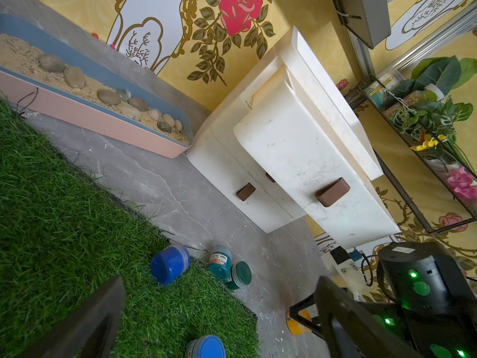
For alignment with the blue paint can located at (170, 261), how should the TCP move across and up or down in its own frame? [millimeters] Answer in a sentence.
To line the gripper up with the blue paint can located at (170, 261) in its own frame, it should move 51 mm to the left and 91 mm down.
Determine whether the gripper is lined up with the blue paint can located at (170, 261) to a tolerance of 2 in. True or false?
False
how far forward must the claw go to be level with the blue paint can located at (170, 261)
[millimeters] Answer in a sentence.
The gripper's remaining advance to be level with the blue paint can located at (170, 261) is 93 mm.
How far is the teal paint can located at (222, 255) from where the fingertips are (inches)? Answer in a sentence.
The teal paint can located at (222, 255) is located 8.2 in from the end effector's fingertips.
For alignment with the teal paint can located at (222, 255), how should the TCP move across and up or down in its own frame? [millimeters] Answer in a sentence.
Aligning the claw with the teal paint can located at (222, 255) in the end effector's frame takes 8 mm to the right and 145 mm down.
